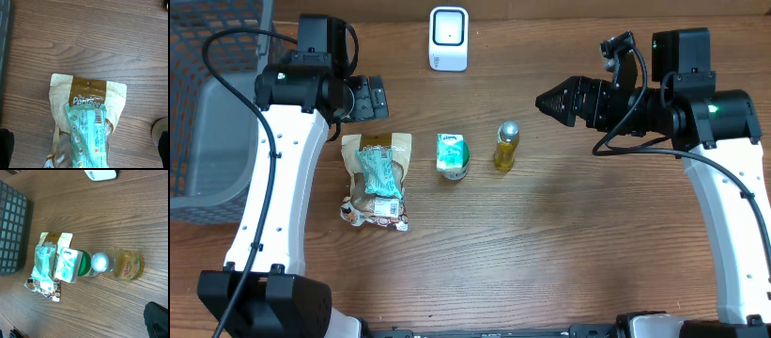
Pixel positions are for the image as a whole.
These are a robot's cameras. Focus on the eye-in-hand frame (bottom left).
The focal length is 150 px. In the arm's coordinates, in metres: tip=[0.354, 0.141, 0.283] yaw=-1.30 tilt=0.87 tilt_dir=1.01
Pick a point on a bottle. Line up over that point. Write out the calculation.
Bottle: at (125, 263)
Where the gripper would land: (158, 287)
Error right in the image ~ -0.031 m
Error up in the image ~ 0.045 m
Image right, in the arm's axes = (cos(yaw), sin(yaw)) = (cos(-1.30), sin(-1.30)) = (0.267, -0.964)
Image up, in the arm's axes = (-sin(yaw), cos(yaw)) = (0.964, 0.267)
Move = error right * image right + error up * image up = -0.031 * (0.267, -0.964) + 0.045 * (0.964, 0.267) = (0.035, 0.042) m
Target = tip + move = (0.354, 0.141) + (0.035, 0.042) = (0.389, 0.183) m
Distance to move = sqrt(0.035**2 + 0.042**2) = 0.055 m
Lined up to begin with (within 0.02 m)? 0.055 >= 0.02, so no
